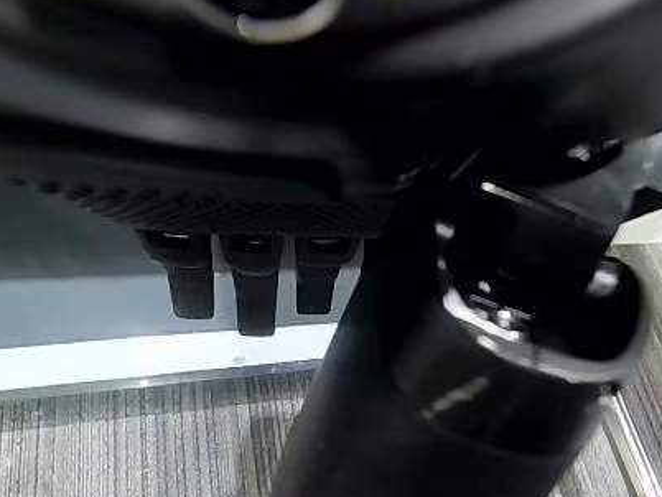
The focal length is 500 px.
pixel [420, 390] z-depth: 6.5 centimetres.
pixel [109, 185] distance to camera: 6.3 centimetres.
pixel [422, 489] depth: 7.0 centimetres.
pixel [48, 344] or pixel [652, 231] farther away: Pixel [652, 231].
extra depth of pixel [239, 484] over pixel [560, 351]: 45.0 centimetres.
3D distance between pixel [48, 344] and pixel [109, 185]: 40.1 centimetres.
